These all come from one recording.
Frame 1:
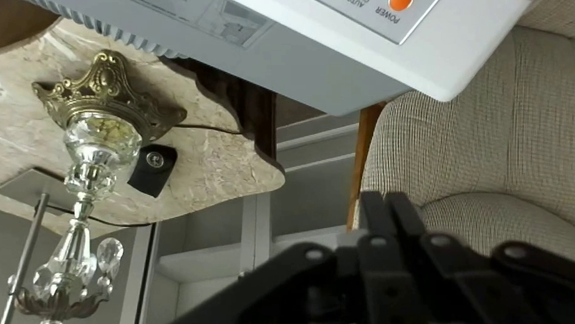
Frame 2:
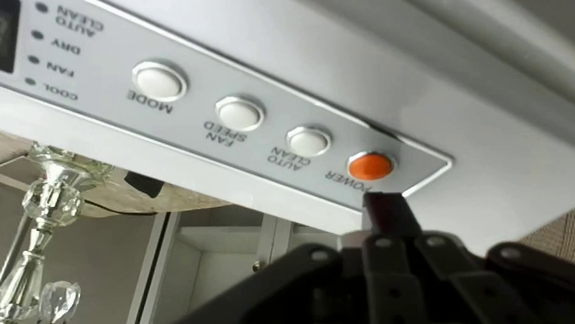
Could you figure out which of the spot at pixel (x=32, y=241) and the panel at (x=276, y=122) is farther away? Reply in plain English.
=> The spot at pixel (x=32, y=241), by depth.
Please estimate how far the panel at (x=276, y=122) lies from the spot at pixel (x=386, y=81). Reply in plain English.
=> My estimate is 1.5 inches.
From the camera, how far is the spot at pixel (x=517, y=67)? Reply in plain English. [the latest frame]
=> 5.8 inches.
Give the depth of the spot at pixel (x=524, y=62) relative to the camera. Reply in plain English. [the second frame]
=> The spot at pixel (x=524, y=62) sits about 5.7 inches away.
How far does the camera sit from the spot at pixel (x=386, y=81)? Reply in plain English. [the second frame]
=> It's 5.4 inches away.
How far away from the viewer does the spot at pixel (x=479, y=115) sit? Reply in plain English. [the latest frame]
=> I'd estimate 5.8 inches.
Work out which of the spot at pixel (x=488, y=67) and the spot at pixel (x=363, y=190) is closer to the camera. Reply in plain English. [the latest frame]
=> Going with the spot at pixel (x=488, y=67).
